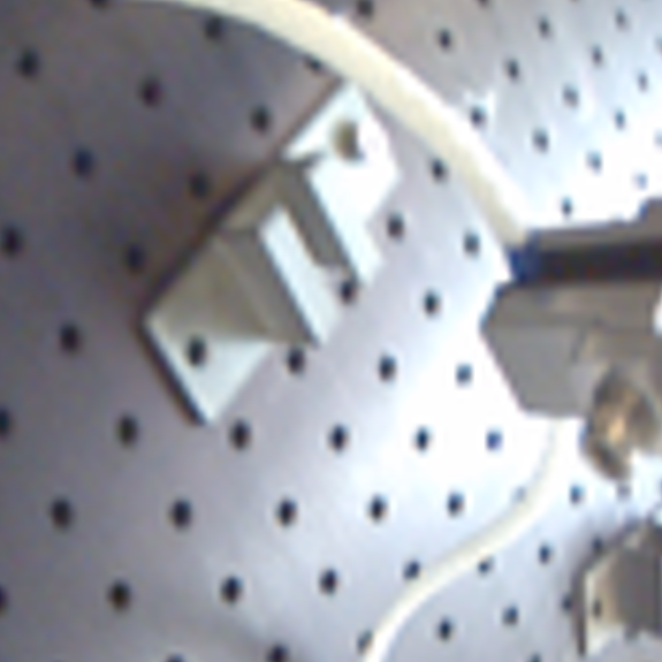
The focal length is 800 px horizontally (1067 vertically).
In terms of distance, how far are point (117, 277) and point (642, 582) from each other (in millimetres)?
244

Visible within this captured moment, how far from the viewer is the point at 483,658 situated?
0.957ft

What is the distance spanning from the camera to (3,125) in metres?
0.188

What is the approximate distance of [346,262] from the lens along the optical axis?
0.723ft

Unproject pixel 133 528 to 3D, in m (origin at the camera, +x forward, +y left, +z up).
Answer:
(0.212, 0.054, -0.041)

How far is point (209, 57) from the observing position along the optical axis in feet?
0.721

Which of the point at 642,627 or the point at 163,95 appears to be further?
the point at 642,627

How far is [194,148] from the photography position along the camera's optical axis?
0.219m

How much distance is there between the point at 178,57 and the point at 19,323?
70mm

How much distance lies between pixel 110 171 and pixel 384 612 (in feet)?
0.460

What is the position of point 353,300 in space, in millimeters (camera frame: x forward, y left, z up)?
(253, -7, 7)

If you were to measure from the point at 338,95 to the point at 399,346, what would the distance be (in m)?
0.065

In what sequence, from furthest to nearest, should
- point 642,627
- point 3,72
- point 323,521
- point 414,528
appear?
point 642,627 → point 414,528 → point 323,521 → point 3,72

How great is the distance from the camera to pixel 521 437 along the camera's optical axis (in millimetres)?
298

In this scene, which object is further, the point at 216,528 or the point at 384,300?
the point at 384,300

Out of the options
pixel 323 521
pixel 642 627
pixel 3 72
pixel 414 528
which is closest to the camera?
pixel 3 72

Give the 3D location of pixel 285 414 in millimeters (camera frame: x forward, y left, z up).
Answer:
(239, 14, -19)

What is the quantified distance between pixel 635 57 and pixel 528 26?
73mm

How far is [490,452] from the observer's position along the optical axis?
11.39 inches

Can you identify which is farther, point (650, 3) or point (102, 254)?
point (650, 3)

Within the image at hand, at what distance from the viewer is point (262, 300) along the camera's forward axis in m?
0.221

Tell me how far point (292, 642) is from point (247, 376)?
66 millimetres

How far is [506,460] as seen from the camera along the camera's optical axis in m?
0.294
